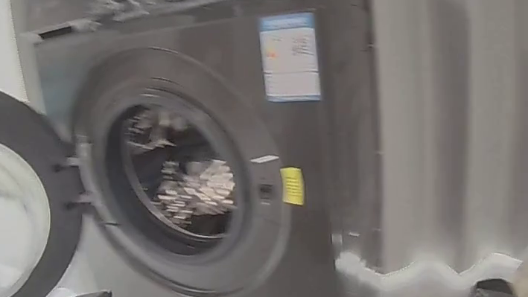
> The white label at column 288, row 36 — real length? Give it in cm. Round it. Say it as you would aloud.
Eleven centimetres
> Give your best guess for how wide the white label at column 288, row 36 is. Give it in cm. Round it. Say it as you would aloud.
Seven centimetres
> How far does the camera sit from the white label at column 288, row 36? Give it in cm. Round it. Say it as you would aloud.
Forty-eight centimetres
